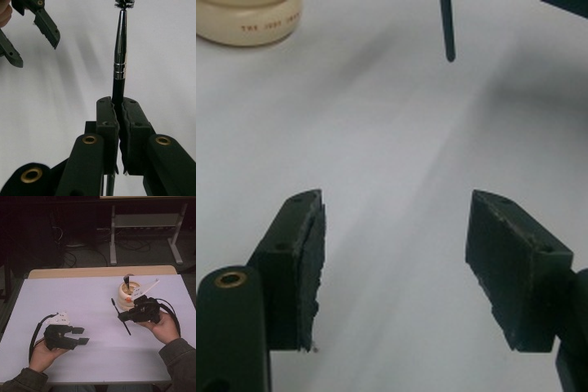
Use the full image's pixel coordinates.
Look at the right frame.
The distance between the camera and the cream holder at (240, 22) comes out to 25.0 centimeters.
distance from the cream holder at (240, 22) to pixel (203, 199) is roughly 14.3 centimeters
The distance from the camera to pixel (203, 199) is 19.0 centimeters.
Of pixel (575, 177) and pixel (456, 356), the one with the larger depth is pixel (575, 177).
